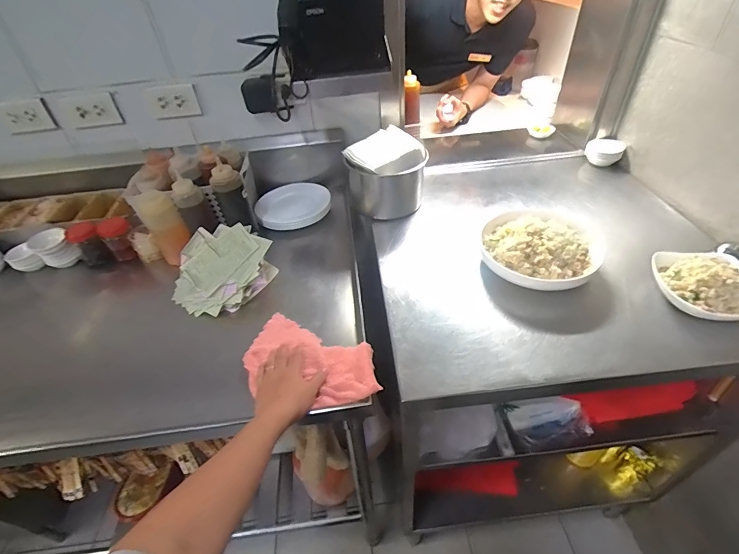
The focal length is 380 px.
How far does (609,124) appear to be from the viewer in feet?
3.370

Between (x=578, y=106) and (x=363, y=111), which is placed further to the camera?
(x=578, y=106)

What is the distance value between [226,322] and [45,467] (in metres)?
0.385

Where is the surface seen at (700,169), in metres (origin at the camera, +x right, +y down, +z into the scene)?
(0.696, -0.227, 0.799)

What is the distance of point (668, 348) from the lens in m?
0.596

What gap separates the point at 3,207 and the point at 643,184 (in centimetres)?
165.1

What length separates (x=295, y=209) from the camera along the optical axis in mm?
933

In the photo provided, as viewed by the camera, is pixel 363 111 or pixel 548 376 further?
pixel 363 111

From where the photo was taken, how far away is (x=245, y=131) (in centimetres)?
117.5

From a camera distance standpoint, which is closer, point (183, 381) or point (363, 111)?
point (183, 381)

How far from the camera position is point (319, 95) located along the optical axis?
701 millimetres

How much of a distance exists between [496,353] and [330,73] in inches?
22.76

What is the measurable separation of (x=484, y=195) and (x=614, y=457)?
2.781 ft

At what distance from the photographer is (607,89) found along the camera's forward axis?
3.246 feet

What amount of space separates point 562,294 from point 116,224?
0.989 meters

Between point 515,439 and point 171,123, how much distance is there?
111.8 cm

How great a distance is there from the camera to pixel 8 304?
38.39 inches

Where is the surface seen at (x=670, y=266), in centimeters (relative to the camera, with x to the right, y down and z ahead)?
(53.0, -1.8, 67.1)

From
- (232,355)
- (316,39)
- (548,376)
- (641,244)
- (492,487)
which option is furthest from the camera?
(492,487)

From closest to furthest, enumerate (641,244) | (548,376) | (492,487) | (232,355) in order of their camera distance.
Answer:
(548,376)
(232,355)
(641,244)
(492,487)

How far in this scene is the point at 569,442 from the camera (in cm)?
84.1

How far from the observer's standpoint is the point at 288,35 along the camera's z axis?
2.089ft

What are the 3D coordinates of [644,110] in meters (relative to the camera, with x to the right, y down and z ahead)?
(0.671, -0.407, 0.929)
